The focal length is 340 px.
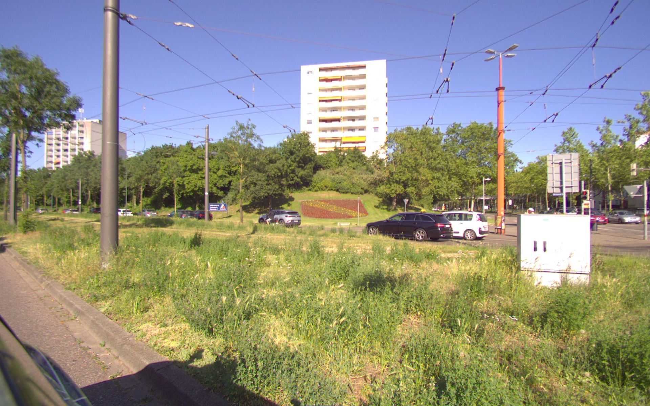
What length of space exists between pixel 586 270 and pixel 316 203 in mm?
43636

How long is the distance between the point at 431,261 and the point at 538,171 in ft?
229

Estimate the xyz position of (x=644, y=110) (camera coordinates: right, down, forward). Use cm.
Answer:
(3454, -944, 3592)

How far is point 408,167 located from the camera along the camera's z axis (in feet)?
151

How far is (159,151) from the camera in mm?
60216

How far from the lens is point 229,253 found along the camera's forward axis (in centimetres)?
775

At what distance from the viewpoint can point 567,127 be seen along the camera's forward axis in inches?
2140

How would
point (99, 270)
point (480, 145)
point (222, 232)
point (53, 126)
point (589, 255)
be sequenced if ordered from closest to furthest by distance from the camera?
1. point (589, 255)
2. point (99, 270)
3. point (53, 126)
4. point (222, 232)
5. point (480, 145)

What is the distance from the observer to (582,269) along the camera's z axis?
6299mm

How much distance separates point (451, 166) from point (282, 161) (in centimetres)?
4222

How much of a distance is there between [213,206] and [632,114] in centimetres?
5050

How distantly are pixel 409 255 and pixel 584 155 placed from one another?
59.1 metres

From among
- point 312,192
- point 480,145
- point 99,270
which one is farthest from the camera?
point 480,145

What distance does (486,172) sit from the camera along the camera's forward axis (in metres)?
67.5

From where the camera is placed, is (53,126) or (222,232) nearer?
(53,126)

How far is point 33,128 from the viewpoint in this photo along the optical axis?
1544cm

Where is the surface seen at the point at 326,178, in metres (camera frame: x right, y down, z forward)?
(1.09, -3.66, 54.75)

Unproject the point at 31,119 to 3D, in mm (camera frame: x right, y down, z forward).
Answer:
(-14329, -3983, 16798)

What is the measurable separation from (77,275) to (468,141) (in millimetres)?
77078

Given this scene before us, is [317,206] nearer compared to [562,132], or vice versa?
[317,206]

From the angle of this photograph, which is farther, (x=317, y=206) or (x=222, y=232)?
(x=317, y=206)

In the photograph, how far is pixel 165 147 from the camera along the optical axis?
204ft

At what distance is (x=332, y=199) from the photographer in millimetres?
51535
